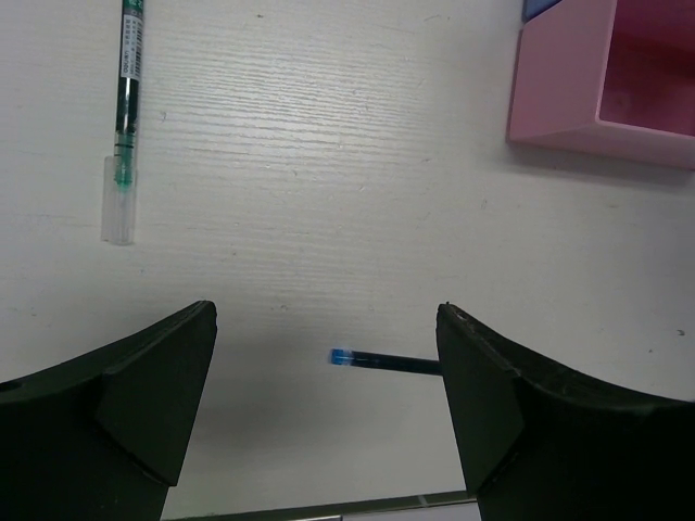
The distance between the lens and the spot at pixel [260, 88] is 23.2 cm.
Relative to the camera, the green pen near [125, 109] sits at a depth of 21.3 cm.
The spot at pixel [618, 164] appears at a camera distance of 29.2 cm.
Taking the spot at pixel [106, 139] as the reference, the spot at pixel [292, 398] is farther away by 4.4 cm.
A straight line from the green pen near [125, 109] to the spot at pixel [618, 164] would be 31.2 cm long.
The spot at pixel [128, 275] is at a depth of 23.0 cm.
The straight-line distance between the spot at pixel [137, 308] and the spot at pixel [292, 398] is 10.5 cm.
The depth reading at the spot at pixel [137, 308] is 23.4 cm.
